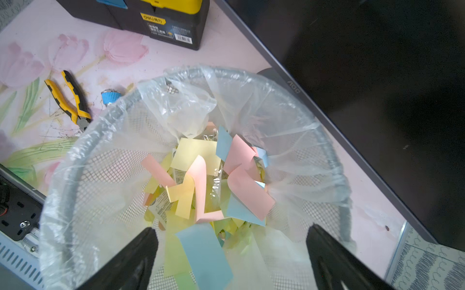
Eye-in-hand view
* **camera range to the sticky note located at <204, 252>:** 7 in
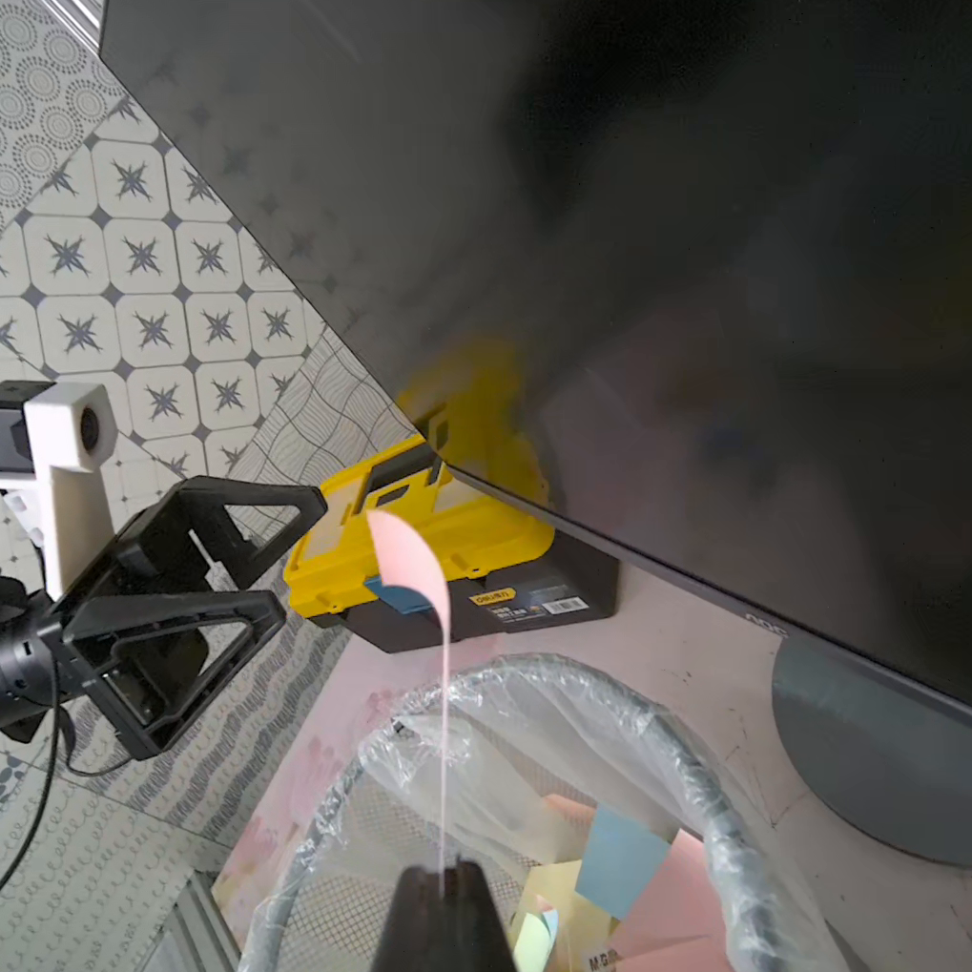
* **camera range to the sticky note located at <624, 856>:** 13 in
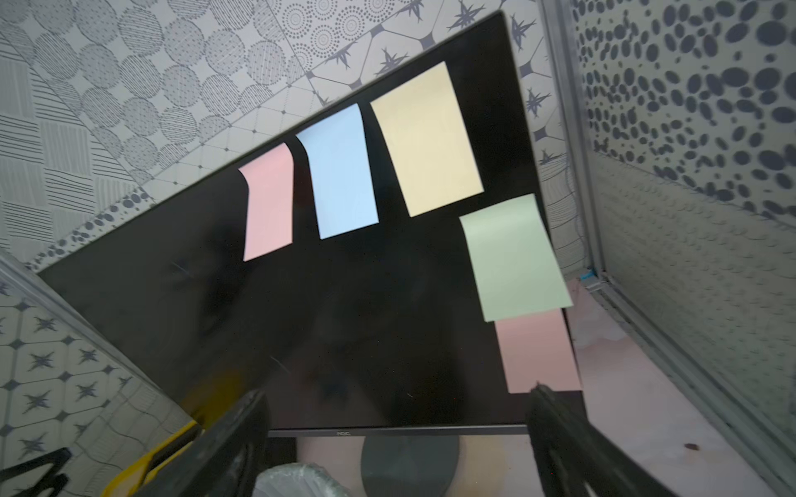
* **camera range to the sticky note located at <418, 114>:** 7 in
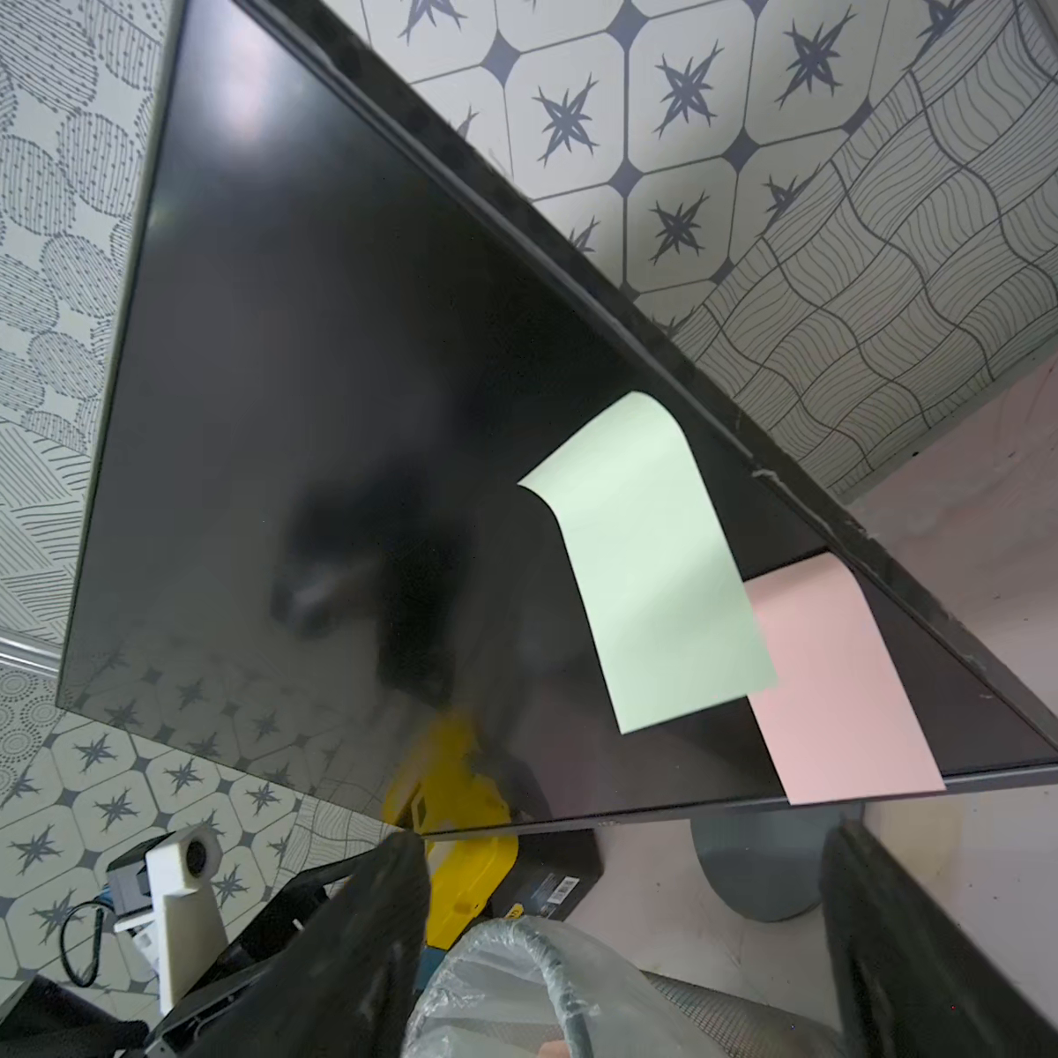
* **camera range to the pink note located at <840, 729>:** 7 in
